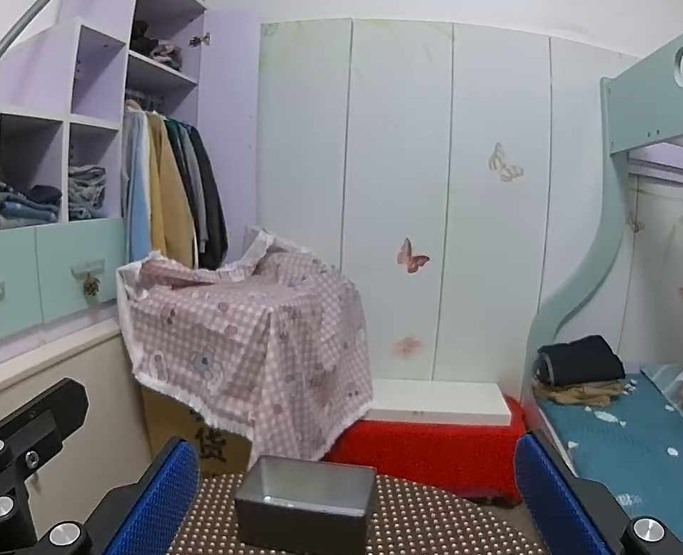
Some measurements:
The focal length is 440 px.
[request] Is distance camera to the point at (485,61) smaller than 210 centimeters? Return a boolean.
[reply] true
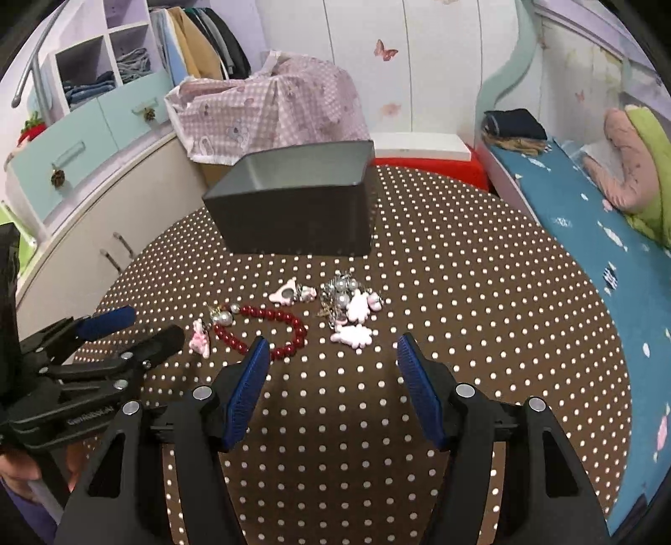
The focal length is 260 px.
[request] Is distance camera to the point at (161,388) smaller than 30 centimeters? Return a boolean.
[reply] true
